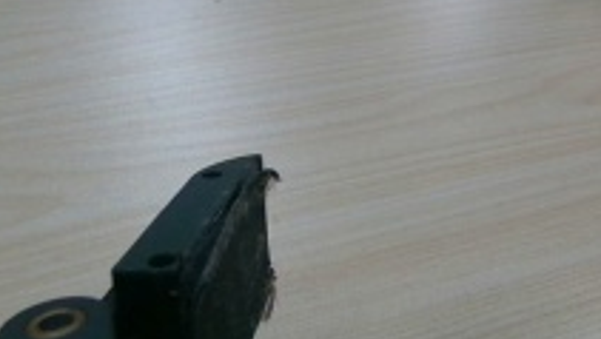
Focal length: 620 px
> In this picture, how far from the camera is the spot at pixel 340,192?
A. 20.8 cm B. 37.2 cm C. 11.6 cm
A.
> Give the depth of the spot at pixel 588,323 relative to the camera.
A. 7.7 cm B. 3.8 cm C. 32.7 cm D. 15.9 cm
D.
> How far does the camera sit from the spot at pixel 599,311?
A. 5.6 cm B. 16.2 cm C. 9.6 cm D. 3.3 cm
B.
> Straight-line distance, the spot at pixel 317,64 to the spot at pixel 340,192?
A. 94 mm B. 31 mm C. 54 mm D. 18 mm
A.
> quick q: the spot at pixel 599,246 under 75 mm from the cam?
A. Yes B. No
B.
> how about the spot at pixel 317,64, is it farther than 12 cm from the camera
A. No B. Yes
B.
